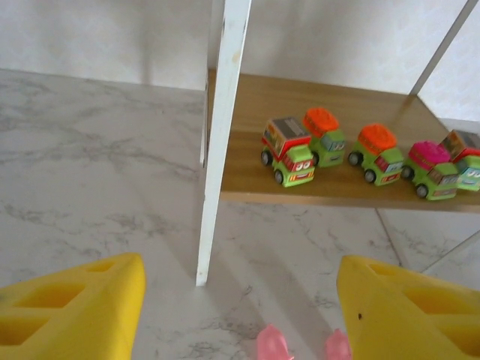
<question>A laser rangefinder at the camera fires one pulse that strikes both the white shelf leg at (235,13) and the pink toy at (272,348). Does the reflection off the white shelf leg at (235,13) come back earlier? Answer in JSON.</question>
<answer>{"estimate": "yes"}</answer>
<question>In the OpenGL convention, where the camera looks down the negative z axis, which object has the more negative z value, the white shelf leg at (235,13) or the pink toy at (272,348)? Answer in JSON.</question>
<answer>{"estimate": "the pink toy"}</answer>
